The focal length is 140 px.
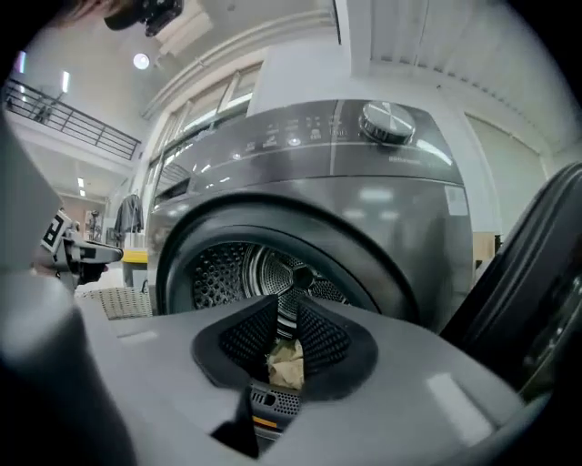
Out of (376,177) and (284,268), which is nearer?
(376,177)

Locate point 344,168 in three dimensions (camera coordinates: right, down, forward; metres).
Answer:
(0.052, -0.055, 0.115)

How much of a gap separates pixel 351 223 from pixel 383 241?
0.031 meters

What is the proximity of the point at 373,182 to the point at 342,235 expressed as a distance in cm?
5.5

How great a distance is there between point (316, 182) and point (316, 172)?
0.41 inches

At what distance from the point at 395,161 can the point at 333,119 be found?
0.264 ft

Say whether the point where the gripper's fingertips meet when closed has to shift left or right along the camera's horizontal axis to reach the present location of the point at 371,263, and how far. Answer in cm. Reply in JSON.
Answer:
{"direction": "right", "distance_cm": 8.0}

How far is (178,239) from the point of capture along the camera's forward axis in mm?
201

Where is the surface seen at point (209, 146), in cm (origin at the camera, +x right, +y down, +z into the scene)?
(-13.5, -14.1, 19.9)

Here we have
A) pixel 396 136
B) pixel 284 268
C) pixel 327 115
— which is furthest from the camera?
pixel 284 268

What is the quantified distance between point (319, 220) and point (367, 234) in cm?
4.4

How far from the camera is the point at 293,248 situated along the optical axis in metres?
0.137

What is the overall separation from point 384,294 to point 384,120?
0.536 feet

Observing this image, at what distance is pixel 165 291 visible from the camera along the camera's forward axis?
0.690 ft

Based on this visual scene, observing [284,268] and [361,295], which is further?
[284,268]

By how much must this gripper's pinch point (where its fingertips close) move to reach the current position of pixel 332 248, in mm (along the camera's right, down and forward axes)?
(47, -34, 14)

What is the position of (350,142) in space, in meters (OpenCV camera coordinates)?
(0.062, -0.085, 0.117)

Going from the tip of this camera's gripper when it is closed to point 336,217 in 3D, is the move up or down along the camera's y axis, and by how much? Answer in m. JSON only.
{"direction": "up", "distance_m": 0.063}

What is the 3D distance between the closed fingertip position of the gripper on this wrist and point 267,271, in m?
0.513

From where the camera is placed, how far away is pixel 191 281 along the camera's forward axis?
0.260 metres

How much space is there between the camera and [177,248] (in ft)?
0.667

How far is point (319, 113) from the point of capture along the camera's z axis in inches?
5.22

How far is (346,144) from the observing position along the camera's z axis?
0.385ft

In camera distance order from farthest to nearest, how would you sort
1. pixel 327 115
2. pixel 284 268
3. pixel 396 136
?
pixel 284 268 → pixel 327 115 → pixel 396 136

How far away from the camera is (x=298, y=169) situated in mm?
129

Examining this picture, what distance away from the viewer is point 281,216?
13.8cm
